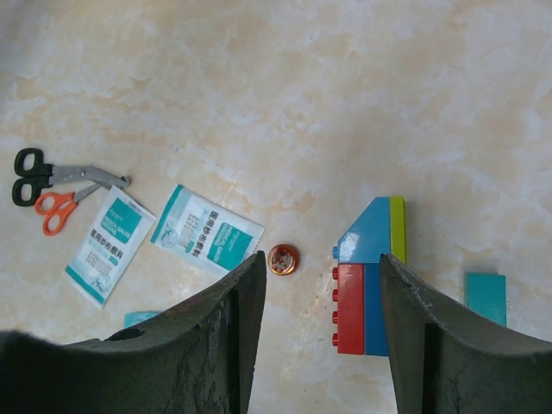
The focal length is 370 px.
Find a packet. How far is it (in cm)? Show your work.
Pixel: (122, 222)
Edge pixels: (81, 290), (134, 202)
Apparent size = √((134 - 81)² + (290 - 202)²) = 103 px
Actual size ≈ 10.2 cm
Distance from the camera = focal length · actual size / apparent size = 370 · 10.2 / 103 = 36.6 cm
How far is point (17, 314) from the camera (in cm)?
37.4
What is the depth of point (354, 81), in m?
0.32
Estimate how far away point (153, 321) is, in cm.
8.2
